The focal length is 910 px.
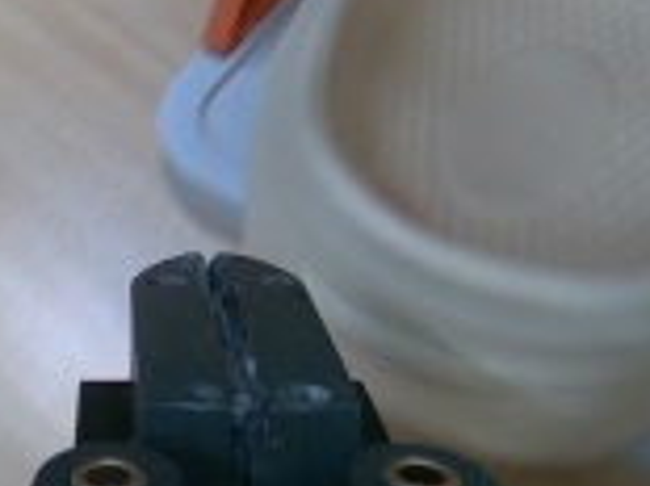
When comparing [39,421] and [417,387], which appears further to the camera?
[39,421]

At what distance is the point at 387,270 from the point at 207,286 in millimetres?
28

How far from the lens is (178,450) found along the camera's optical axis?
0.255 ft

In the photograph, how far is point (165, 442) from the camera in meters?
0.078

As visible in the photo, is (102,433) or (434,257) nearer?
(102,433)

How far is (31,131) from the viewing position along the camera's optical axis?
0.697 feet

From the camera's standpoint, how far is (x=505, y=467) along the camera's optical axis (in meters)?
0.173

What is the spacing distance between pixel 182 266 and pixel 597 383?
5.9 centimetres

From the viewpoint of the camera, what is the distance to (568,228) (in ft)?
0.461

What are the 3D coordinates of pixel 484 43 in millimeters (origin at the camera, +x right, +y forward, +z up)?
(25, 160, 33)

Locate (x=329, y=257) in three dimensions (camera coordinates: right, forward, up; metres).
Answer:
(0.000, 0.131, -0.002)

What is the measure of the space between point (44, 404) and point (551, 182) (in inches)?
4.01

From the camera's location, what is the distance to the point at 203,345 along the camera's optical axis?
8.8 cm

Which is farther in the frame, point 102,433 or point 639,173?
point 639,173

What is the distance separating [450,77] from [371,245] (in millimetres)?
43

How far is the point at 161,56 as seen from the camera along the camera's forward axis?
0.227 metres

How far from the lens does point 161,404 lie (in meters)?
0.078

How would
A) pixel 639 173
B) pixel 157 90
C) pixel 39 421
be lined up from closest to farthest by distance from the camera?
pixel 639 173 → pixel 39 421 → pixel 157 90

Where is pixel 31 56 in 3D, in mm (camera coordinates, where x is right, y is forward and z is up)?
(-75, 226, 48)

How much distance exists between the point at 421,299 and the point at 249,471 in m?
0.052

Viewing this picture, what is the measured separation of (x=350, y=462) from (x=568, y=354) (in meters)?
0.055

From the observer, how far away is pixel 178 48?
0.747 feet

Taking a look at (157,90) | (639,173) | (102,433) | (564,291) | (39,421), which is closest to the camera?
(102,433)
